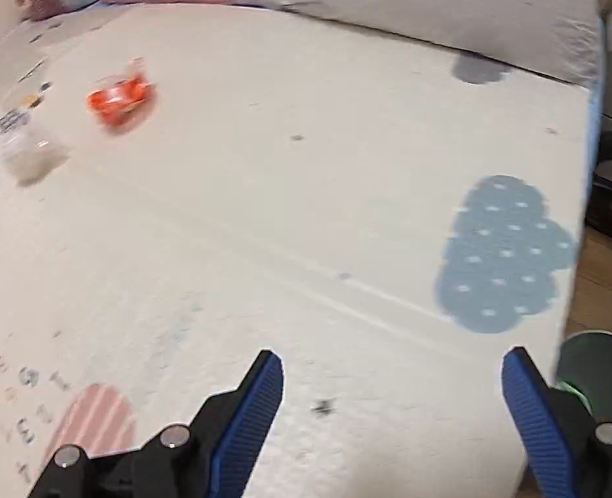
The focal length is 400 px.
| the surface at [479, 349] depth value | 25.2 cm |
| the surface at [242, 40]-the surface at [513, 306] closer to camera | the surface at [513, 306] |
| the surface at [387, 496] distance from lens | 21.2 cm |
